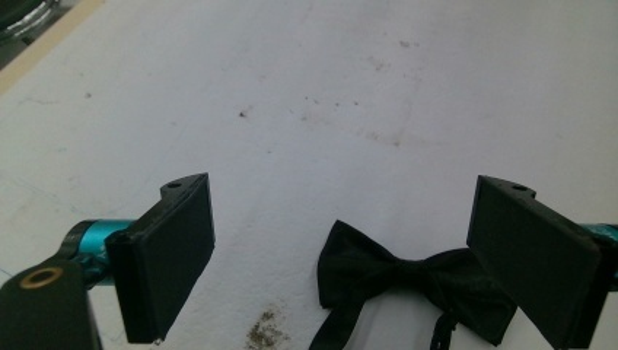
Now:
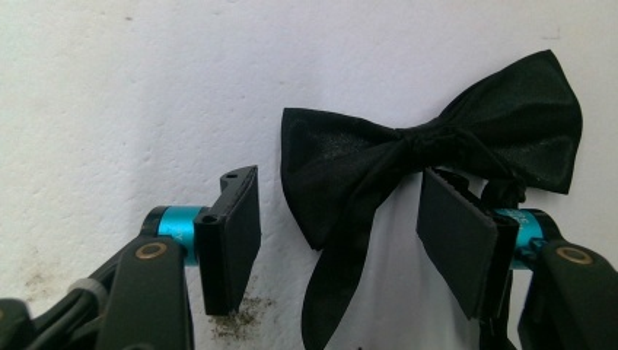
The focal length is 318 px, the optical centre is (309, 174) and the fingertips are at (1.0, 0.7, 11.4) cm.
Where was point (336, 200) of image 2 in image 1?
[344, 283]
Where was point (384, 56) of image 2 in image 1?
[402, 210]
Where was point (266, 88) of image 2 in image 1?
[327, 209]
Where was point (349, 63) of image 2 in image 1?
[380, 208]
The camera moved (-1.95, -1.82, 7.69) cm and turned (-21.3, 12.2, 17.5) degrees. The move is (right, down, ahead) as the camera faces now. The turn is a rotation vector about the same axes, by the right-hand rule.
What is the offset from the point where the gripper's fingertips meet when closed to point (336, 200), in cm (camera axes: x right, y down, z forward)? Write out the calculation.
Match in image 1: (344, 283)
Lens distortion: small
Without the rotation = (344, 283) rotated by (21.3, -12.2, -17.5) degrees = (288, 157)
Shift in x = 288 - 336 = -48 px
Pixels from centre = 288 - 309 = -21 px
Depth = (focal length * move right - pixels from centre * move ahead) / shift = (318 * (-1.95) - (-21) * 7.69) / (-48) = (-620.1 - (-161.49)) / (-48) = -458.61 / (-48) = 9.6 cm
Right of the camera = (x - centre x) * depth / focal length = (336 - 309) * 9.6 / 318 = 0.8 cm
Down from the camera = (y - centre y) * depth / focal length = (200 - 174) * 9.6 / 318 = 0.8 cm
Offset = (right, down, depth) - fingertips = (0.8, 0.8, 9.6) - (1.0, 0.7, 11.4) = (-0.2, 0.1, -1.8) cm
If I closed now, would that point be between the fingertips? yes
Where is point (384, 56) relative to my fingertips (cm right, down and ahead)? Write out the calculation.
Match in image 1: (402, 210)
Lens distortion: small
Without the rotation = (402, 210) rotated by (21.3, -12.2, -17.5) degrees = (323, 72)
Shift in x = 323 - 384 = -61 px
Pixels from centre = 323 - 309 = 14 px
Depth = (focal length * move right - pixels from centre * move ahead) / shift = (318 * (-1.95) - 14 * 7.69) / (-61) = (-620.1 - 107.66) / (-61) = -727.76 / (-61) = 11.9 cm
Right of the camera = (x - centre x) * depth / focal length = (384 - 309) * 11.9 / 318 = 2.8 cm
Down from the camera = (y - centre y) * depth / focal length = (56 - 174) * 11.9 / 318 = -4.4 cm
Offset = (right, down, depth) - fingertips = (2.8, -4.4, 11.9) - (1.0, 0.7, 11.4) = (1.8, -5.1, 0.5) cm
If I closed now, would that point be between the fingertips? no
